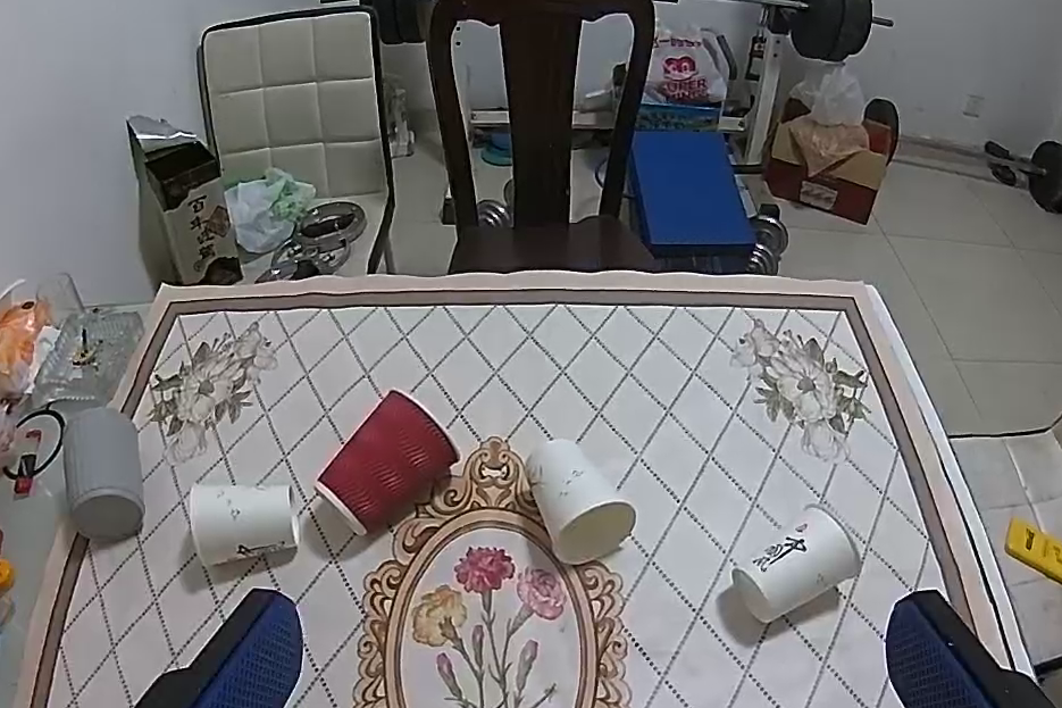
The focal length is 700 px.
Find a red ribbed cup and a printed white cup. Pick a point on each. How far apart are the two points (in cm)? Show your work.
Red ribbed cup: at (401, 450), depth ≈ 56.8 cm
Printed white cup: at (236, 523), depth ≈ 52.1 cm
Offset in the image plane ≈ 14.8 cm
Depth offset = 56.8 − 52.1 = 4.7 cm
Distance = √(offset in the image plane² + depth offset²) = √(14.8² + 4.7²) = 15.5 cm
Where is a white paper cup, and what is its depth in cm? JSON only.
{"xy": [811, 558], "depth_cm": 52.7}
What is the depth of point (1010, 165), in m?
2.578
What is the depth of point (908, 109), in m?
2.472
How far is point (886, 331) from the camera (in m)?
0.795
